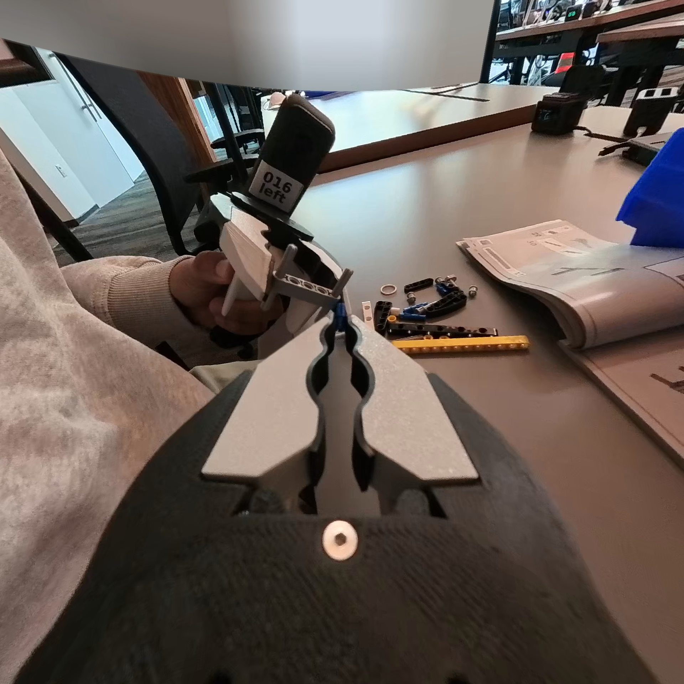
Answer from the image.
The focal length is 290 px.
Estimate how far from the lens point 567,213 is.
A) 34.8cm
B) 18.1cm
Answer: A
What's the distance between point 298,236 and the black beam at 441,328?
A) 29.8cm
B) 13.8cm
Answer: B
Say the depth of the long yellow beam at 462,343.
A) 22.2cm
B) 33.1cm
Answer: A
Find the depth of the grey beam at 309,287.
A) 5.0cm
B) 15.4cm
C) 8.8cm
Answer: B
